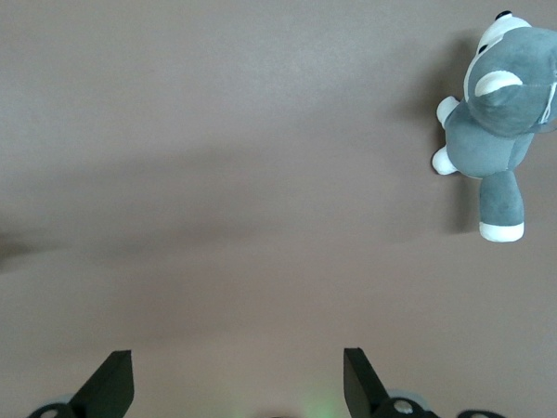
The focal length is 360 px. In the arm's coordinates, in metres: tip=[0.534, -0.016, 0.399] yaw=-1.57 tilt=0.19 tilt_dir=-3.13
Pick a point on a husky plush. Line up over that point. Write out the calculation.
Husky plush: at (498, 111)
Going straight down, the gripper lands at: (251, 184)
Error right in the picture ≈ 0.275 m
Error up in the picture ≈ 0.103 m
Picture right, in the arm's axes = (cos(yaw), sin(yaw)) = (cos(-1.57), sin(-1.57)) = (0.001, -1.000)
Picture up, in the arm's axes = (-sin(yaw), cos(yaw)) = (1.000, 0.001)
Move = error right × picture right + error up × picture up = 0.275 × (0.001, -1.000) + 0.103 × (1.000, 0.001) = (0.103, -0.275) m
New position = tip + move = (0.534, -0.016) + (0.103, -0.275) = (0.637, -0.291) m
Length of the move = √(0.103² + (-0.275)²) = 0.294 m
Lined up to begin with (within 0.02 m)? 0.294 ≥ 0.02, so no
